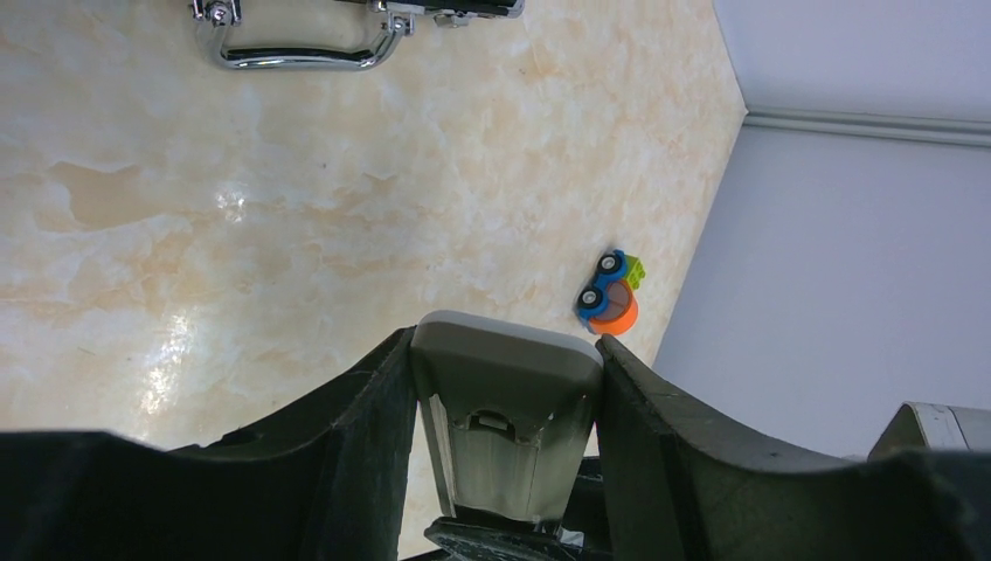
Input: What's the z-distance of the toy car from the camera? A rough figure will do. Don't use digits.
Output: fifty-seven centimetres
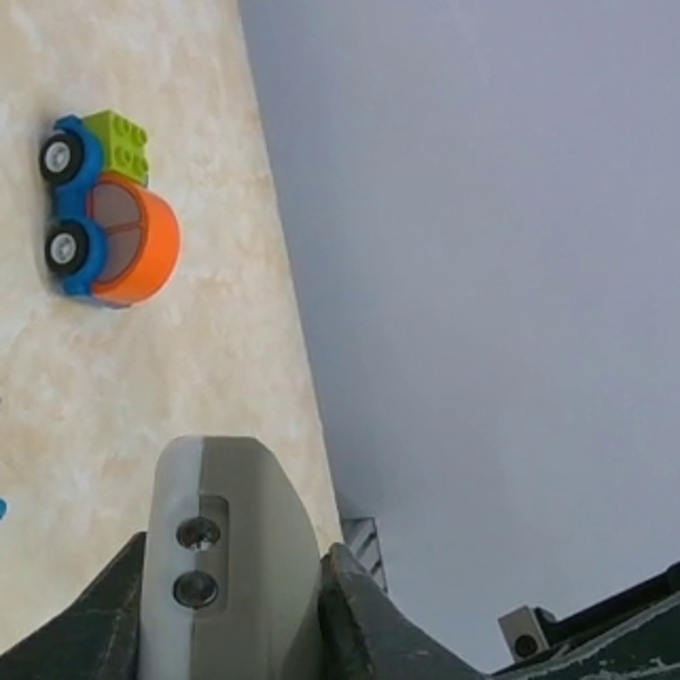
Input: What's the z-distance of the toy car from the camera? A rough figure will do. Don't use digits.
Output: forty-seven centimetres
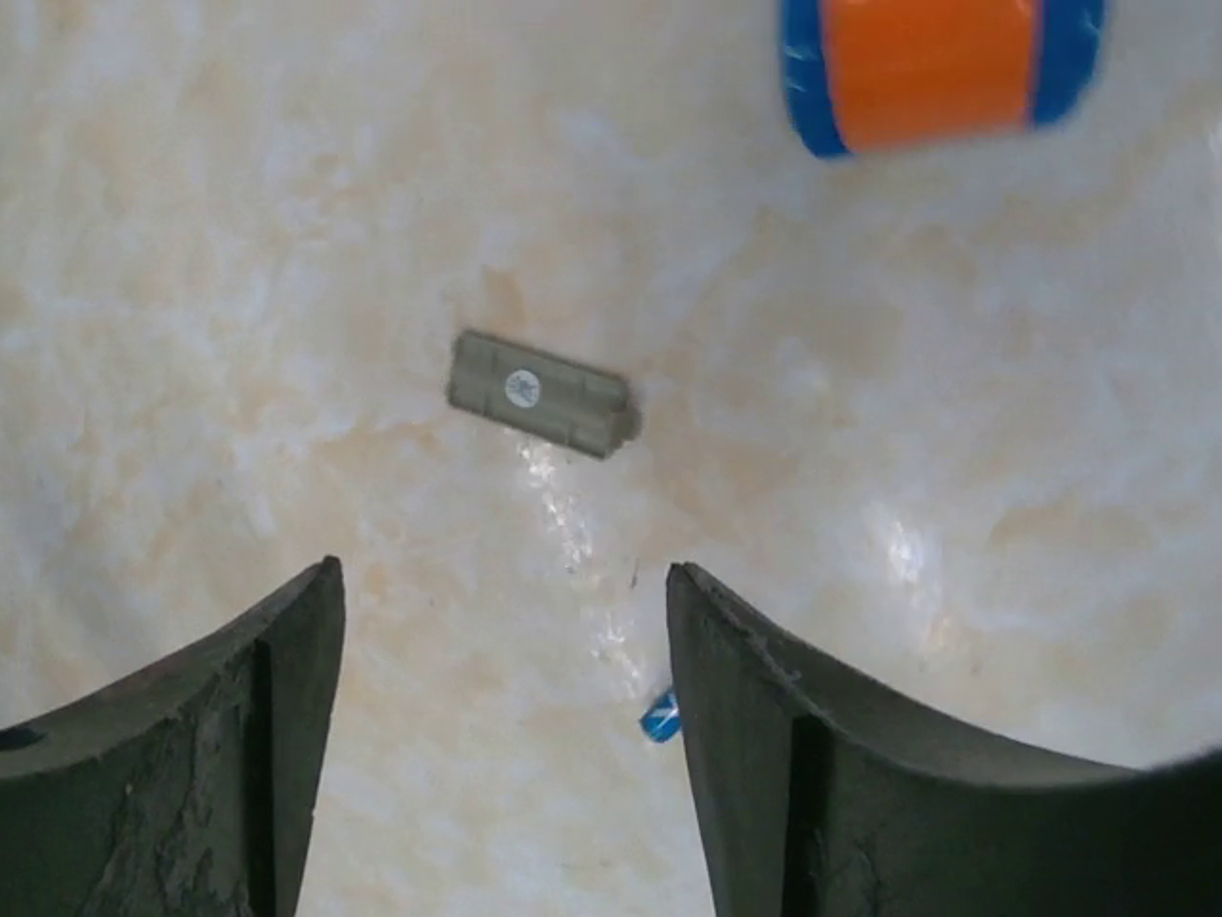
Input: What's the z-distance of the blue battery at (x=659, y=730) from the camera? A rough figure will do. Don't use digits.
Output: twenty-five centimetres
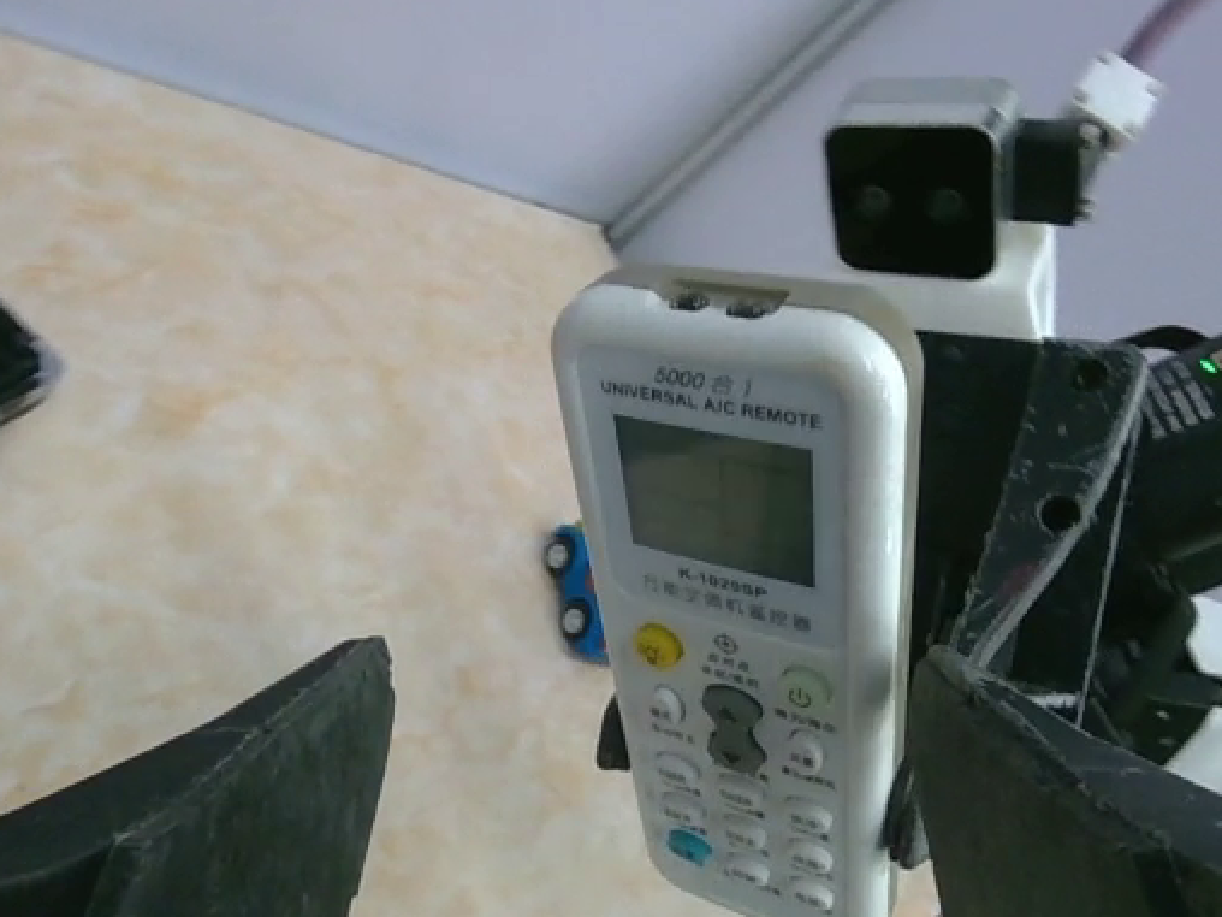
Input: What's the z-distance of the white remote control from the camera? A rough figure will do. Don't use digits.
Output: twelve centimetres
